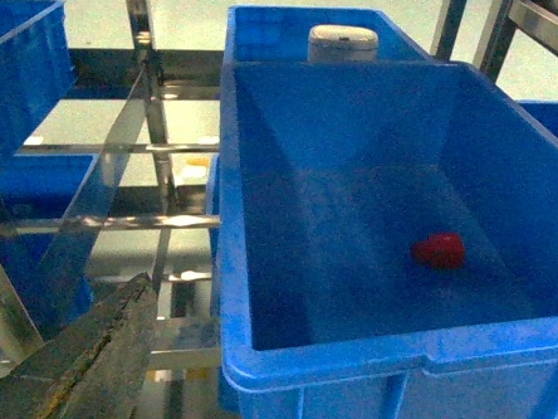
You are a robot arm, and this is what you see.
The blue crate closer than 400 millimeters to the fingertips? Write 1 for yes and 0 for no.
1
